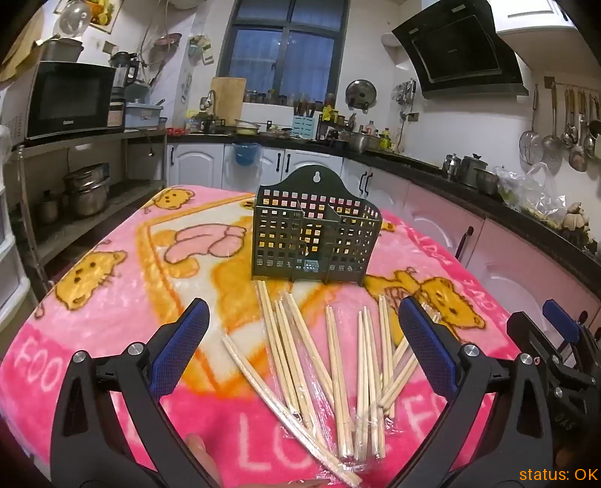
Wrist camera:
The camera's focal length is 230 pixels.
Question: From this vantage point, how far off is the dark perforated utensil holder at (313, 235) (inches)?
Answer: 13.2

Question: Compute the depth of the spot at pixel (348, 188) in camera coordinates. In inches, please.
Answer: 56.7

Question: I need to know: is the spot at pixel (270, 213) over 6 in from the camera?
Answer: yes

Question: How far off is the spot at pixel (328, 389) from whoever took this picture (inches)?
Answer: 7.0

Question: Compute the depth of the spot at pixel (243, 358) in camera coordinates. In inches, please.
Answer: 7.8

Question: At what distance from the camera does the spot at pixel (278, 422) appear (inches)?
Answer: 5.7

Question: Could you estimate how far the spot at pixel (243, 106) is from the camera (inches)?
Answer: 69.6

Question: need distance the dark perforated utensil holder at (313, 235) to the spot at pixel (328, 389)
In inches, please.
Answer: 8.4

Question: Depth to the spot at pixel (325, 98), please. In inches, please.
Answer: 73.9

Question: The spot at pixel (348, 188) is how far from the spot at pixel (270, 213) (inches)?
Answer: 48.6

